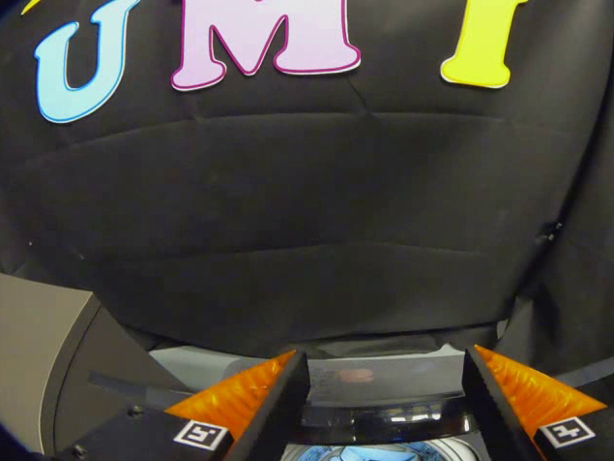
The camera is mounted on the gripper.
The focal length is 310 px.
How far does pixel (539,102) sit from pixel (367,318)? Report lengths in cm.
81.5 centimetres
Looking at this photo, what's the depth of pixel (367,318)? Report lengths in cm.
90.5 centimetres
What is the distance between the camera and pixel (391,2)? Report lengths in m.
0.379 metres
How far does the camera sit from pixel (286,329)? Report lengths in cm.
95.9 centimetres
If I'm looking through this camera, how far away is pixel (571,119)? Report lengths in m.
0.454 metres
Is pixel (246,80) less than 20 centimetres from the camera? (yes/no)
No
